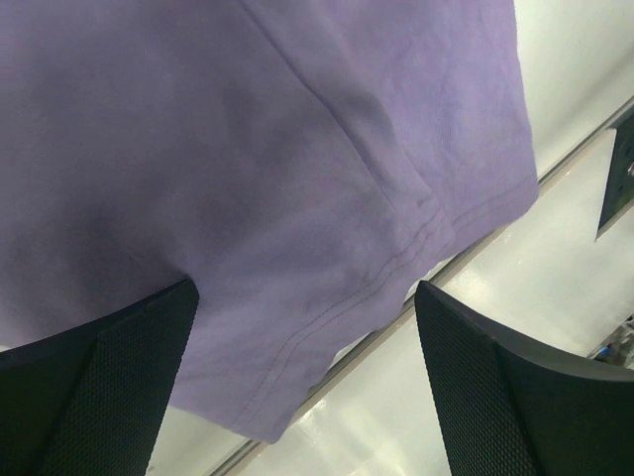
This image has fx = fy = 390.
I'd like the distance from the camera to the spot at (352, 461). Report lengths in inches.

12.6

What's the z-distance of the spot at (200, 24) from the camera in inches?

4.1

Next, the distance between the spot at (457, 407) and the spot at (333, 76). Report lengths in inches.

4.2

